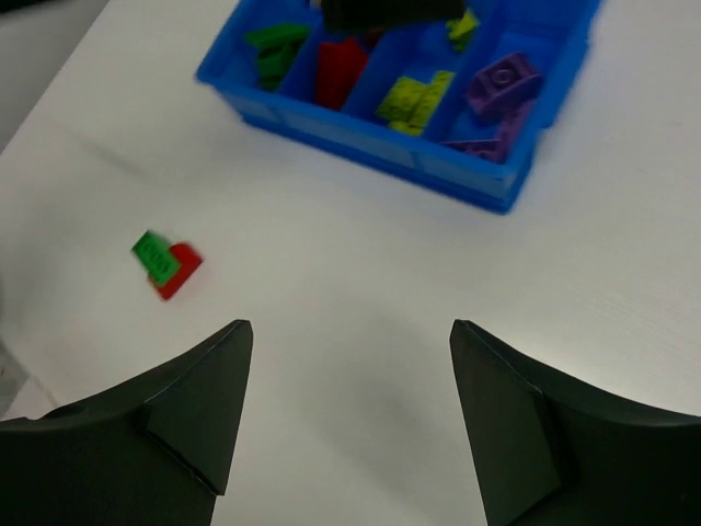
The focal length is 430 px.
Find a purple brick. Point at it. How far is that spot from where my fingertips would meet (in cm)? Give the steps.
Where the fingertips would meet: pixel (350, 331), depth ≈ 14.9 cm
Purple brick: pixel (507, 82), depth ≈ 37.1 cm
Forward = object depth - fingertip depth = 37.1 - 14.9 = 22.2 cm
Right of the fingertips ≈ 13.2 cm
Down from the fingertips ≈ -18.2 cm
Total distance = √(forward² + right² + down²) = √(22.2² + 13.2² + (-18.2)²) = 31.6 cm
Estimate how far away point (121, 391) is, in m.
0.09
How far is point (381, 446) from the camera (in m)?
0.36
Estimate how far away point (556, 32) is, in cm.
40.0
